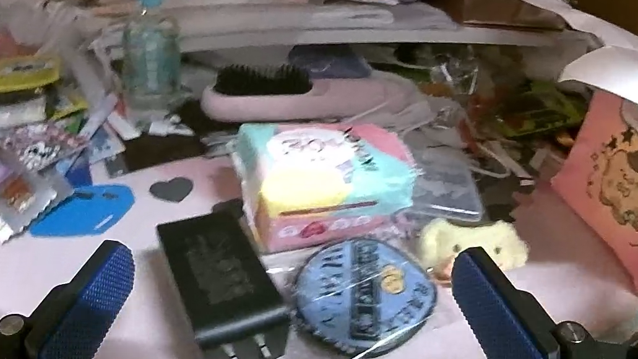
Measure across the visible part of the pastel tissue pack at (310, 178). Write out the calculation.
Actual size ≈ 9.6 cm
Opposite edges: (242, 190), (414, 162)
Size in the image = √((414 - 242)² + (190 - 162)²) = 174 px
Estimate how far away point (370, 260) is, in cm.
18.3
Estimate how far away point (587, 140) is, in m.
0.250
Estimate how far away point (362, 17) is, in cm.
35.1
